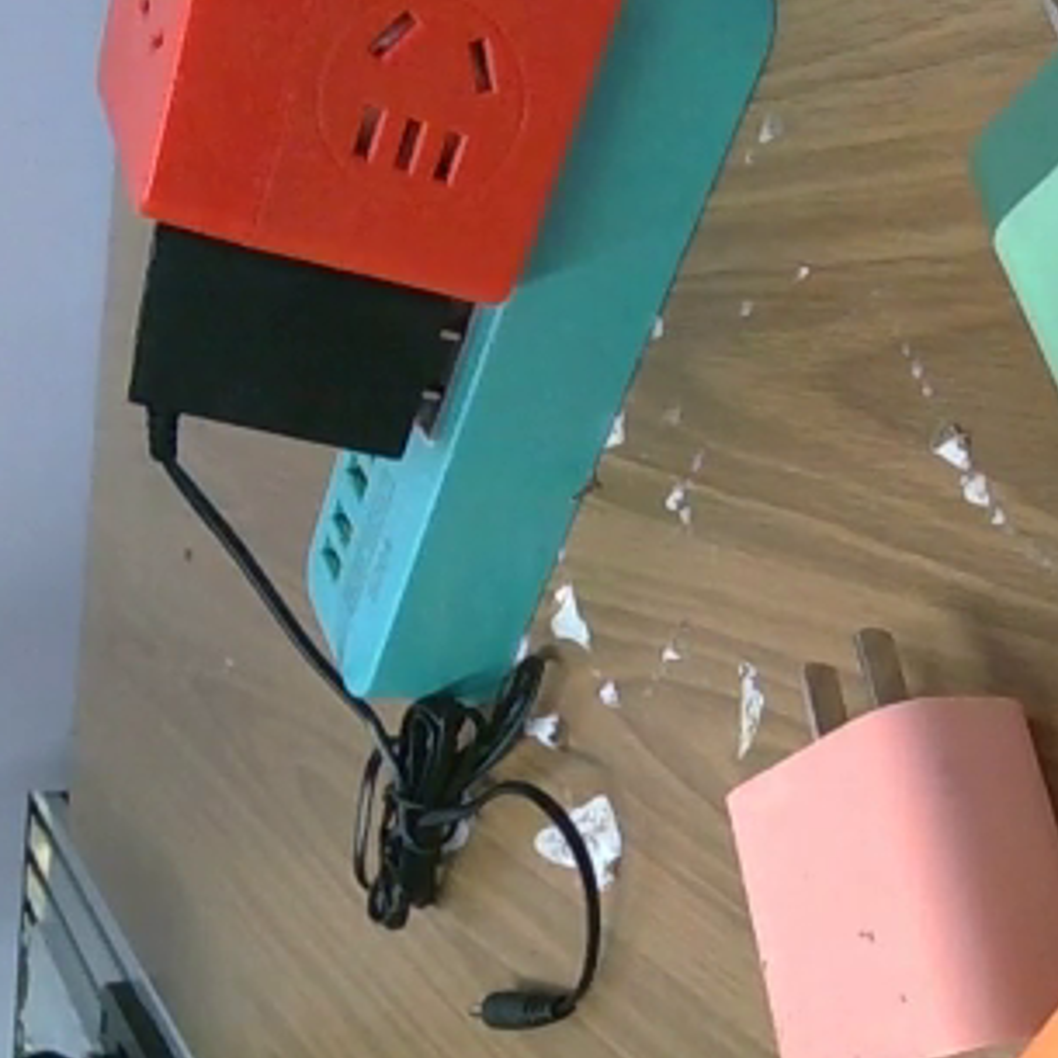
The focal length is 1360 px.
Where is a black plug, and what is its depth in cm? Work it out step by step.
Pixel: (300, 341)
Edge pixels: (140, 315), (439, 391)
Apparent size = √((439 − 140)² + (391 − 315)²) = 309 px
Actual size ≈ 5.1 cm
Depth = focal length × actual size / apparent size = 1360 × 5.1 / 309 = 22.4 cm
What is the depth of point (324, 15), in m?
0.19
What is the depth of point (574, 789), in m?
0.28
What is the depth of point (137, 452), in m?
0.58
